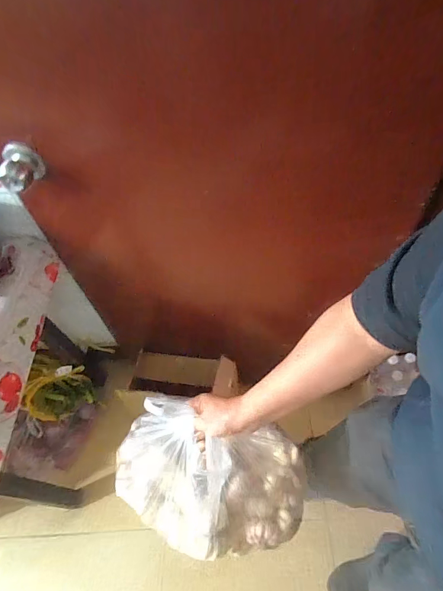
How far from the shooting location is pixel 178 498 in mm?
630

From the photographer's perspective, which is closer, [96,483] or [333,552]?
[333,552]

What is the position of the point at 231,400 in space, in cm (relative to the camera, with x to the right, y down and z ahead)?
(1.8, 15.5, 53.4)

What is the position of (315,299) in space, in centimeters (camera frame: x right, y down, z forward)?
(32.4, 1.0, 116.6)

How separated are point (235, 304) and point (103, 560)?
35.01 inches

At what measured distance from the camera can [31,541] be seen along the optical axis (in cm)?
119.3

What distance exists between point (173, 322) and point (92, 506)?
66.7cm

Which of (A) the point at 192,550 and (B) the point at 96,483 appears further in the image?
(B) the point at 96,483

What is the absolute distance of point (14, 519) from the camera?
47.89 inches

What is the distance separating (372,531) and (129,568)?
29.94 inches

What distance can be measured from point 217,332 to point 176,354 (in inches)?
6.61

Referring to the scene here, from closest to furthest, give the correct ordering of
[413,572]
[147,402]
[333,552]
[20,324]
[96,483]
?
[147,402] < [413,572] < [20,324] < [333,552] < [96,483]

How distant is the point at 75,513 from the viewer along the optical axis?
121.7 centimetres

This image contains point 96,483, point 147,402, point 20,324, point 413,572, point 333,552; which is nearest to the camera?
point 147,402

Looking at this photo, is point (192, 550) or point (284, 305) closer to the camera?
point (192, 550)

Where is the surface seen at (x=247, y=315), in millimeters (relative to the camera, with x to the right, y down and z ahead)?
(94, 65, 1210)

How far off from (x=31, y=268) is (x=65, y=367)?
0.498 meters

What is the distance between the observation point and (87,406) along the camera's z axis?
4.256 ft

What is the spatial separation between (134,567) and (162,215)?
3.584ft

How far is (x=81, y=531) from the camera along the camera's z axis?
3.922 feet

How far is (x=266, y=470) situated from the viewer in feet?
2.126

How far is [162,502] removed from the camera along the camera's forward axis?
2.103 feet

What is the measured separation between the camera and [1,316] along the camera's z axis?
0.771 meters
